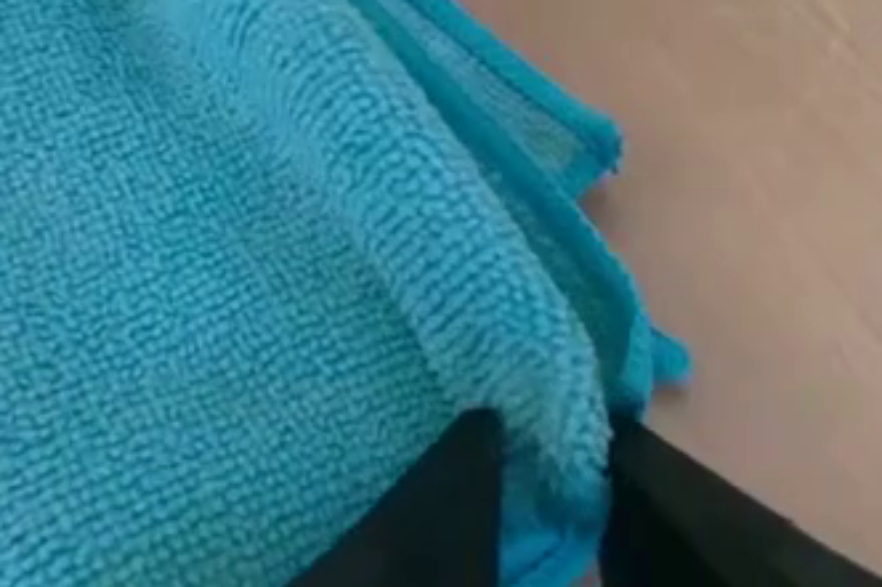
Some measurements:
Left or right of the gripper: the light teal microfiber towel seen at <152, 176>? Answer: I'm going with left.
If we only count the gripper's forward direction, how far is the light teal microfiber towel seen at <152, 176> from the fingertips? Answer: 1.0 in along the approach axis.
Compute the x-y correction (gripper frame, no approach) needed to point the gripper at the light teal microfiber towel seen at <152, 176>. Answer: It's 2.2 in left and 1.2 in up.
